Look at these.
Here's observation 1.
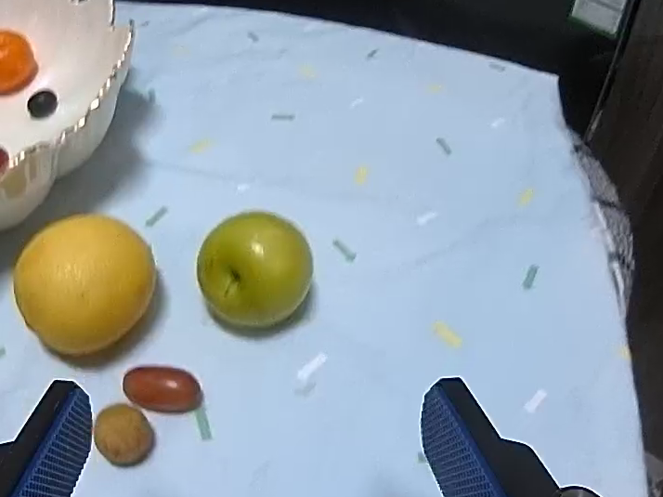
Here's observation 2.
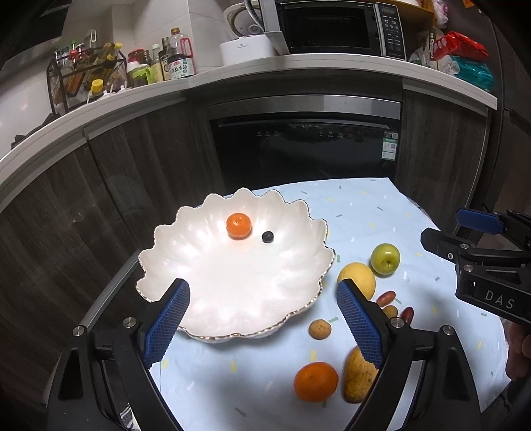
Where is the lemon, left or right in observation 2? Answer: right
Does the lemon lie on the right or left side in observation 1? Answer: left
